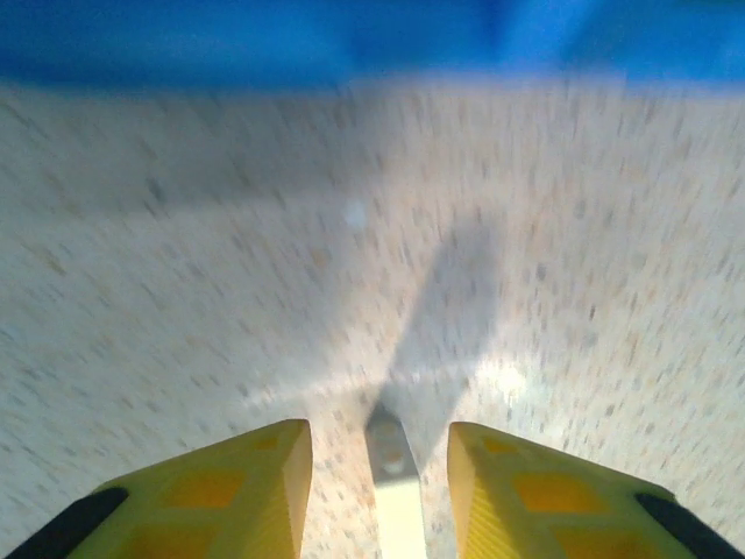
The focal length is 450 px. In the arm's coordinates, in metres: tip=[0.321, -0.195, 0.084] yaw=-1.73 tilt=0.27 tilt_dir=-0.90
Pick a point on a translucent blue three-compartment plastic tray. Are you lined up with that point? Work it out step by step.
Translucent blue three-compartment plastic tray: pixel (89, 43)
Where the gripper would land: (342, 319)
Error right in the picture ≈ -0.052 m
Error up in the picture ≈ 0.078 m
Picture right, in the arm's axes = (cos(yaw), sin(yaw)) = (cos(-1.73), sin(-1.73)) = (-0.159, -0.987)
Picture up, in the arm's axes = (-sin(yaw), cos(yaw)) = (0.987, -0.159)
Move = error right × picture right + error up × picture up = -0.052 × (-0.159, -0.987) + 0.078 × (0.987, -0.159) = (0.085, 0.039) m
Goal = tip + move = (0.321, -0.195) + (0.085, 0.039) = (0.406, -0.156) m
Distance to move = √(0.085² + 0.039²) = 0.094 m
Lined up (within 0.02 m)? 0.094 ≥ 0.02, so no
